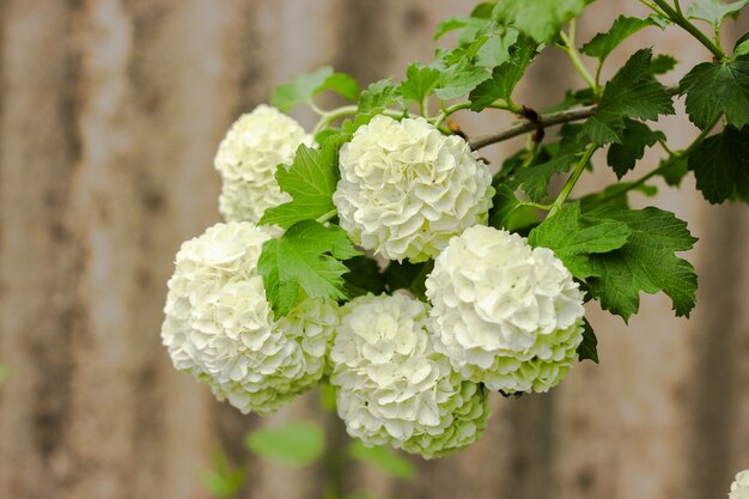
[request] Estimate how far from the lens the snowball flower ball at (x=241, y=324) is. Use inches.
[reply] 19.2
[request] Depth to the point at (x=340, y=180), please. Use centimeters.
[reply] 49.0
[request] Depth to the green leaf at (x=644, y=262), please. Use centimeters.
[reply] 46.5
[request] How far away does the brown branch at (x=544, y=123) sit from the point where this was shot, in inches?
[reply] 20.5
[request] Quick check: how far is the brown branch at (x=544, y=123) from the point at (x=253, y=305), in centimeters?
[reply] 14.1
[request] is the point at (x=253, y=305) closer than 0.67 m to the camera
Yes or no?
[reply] Yes
